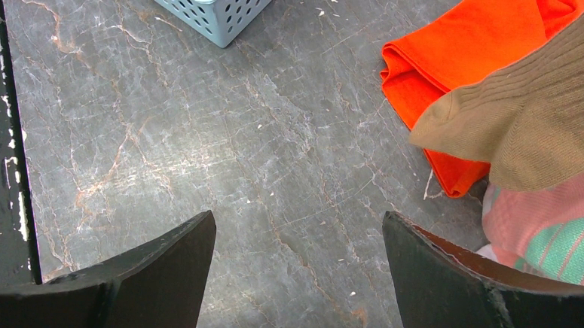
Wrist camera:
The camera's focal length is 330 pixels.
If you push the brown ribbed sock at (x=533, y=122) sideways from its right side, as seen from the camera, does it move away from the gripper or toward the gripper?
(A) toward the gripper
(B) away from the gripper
A
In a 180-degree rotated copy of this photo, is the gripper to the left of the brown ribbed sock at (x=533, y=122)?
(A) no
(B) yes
A
